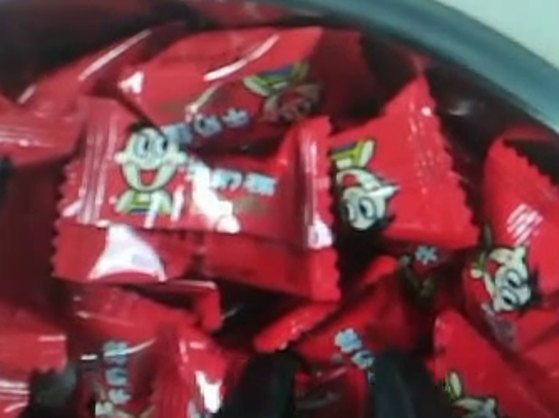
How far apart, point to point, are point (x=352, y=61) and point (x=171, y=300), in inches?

2.0in.

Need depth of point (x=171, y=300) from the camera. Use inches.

5.7in.

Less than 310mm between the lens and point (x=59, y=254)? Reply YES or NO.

YES.

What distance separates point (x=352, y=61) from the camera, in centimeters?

12.8cm.

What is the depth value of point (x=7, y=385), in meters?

0.152m.

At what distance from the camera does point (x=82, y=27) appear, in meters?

0.138m.

